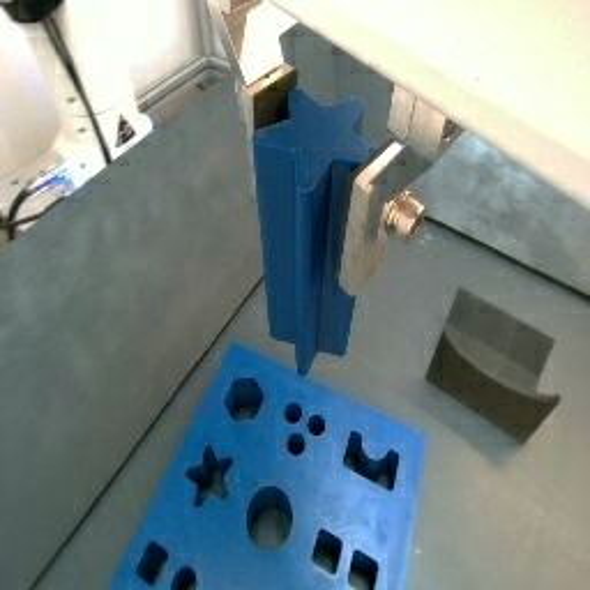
Prompt: What's the camera depth reading for pixel (570, 208), in mm?
Response: 521 millimetres

Prompt: What's the camera depth reading for pixel (335, 526), in mm?
Response: 325 millimetres

Prompt: What's the camera depth reading for pixel (303, 47), in mm?
Response: 618 millimetres

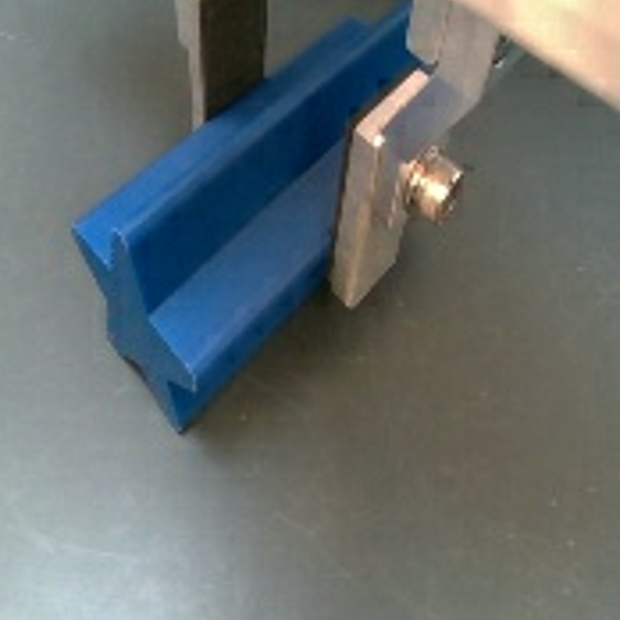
Prompt: What's the camera depth reading for pixel (568, 194), in mm?
Response: 188 millimetres

Prompt: What's the camera depth reading for pixel (286, 151), in mm?
Response: 132 millimetres

Prompt: What's the camera depth reading for pixel (97, 479), in mm?
Response: 123 millimetres

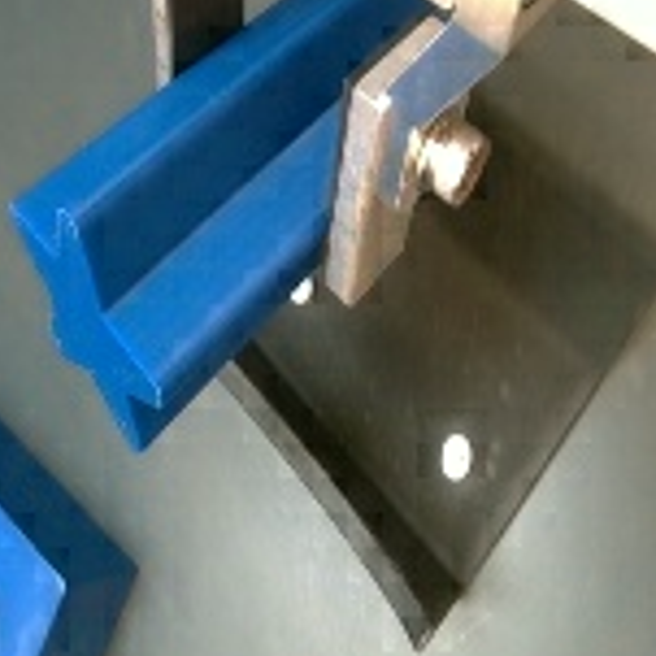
Prompt: What's the camera depth reading for pixel (275, 228), in mm?
Response: 133 millimetres

Prompt: What's the camera depth reading for pixel (501, 623), in mm?
Response: 243 millimetres

Prompt: What's the camera depth reading for pixel (649, 571), in mm?
Response: 233 millimetres

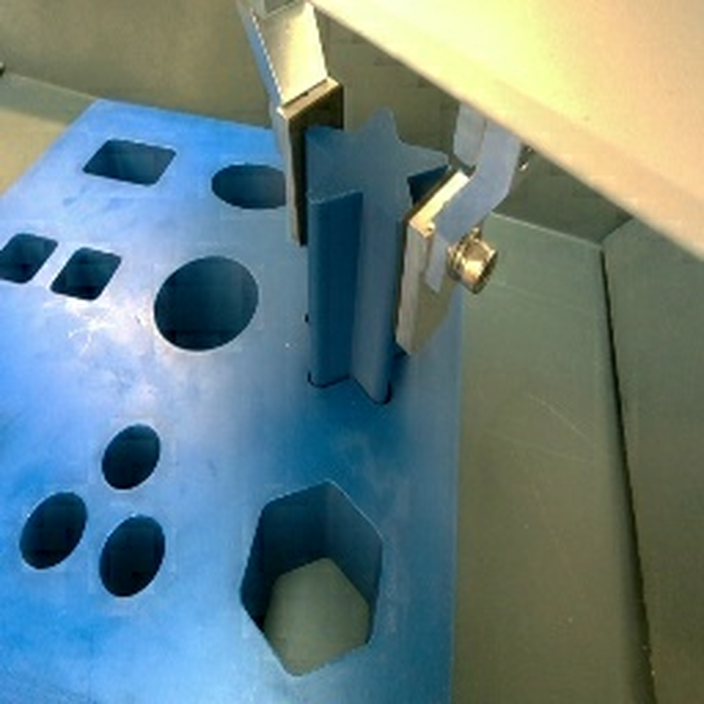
Prompt: What's the camera depth reading for pixel (53, 576), in mm?
Response: 113 millimetres

Prompt: What's the camera depth reading for pixel (675, 452), in mm?
Response: 184 millimetres

Prompt: What's the camera depth reading for pixel (650, 295), in mm?
Response: 233 millimetres

